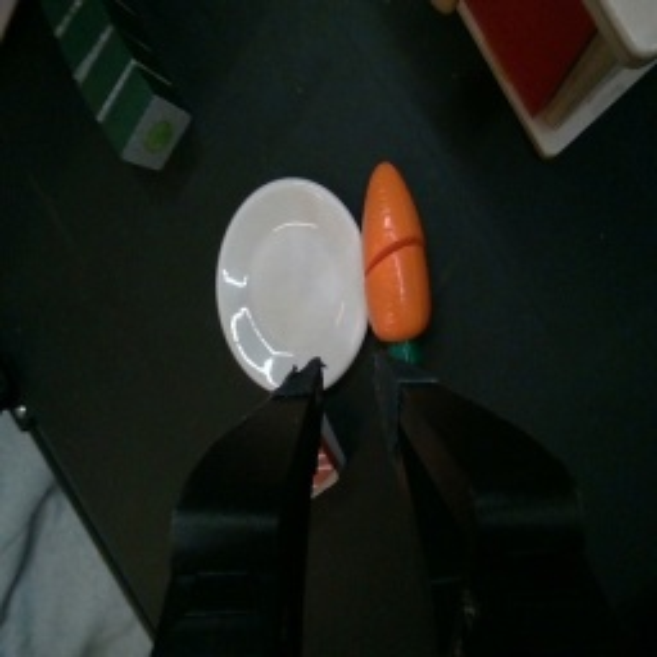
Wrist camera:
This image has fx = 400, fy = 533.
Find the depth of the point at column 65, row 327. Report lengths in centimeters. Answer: 28.1 centimetres
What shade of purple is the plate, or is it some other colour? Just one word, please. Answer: White
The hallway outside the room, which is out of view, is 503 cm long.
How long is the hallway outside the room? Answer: The hallway outside the room is 503 cm long.
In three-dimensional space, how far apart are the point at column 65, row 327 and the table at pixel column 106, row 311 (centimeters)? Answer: 3.7 centimetres
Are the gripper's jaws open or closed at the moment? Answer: Slightly open
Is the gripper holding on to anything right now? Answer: No, nothing
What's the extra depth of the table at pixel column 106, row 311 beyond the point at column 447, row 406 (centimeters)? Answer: 17.1 centimetres
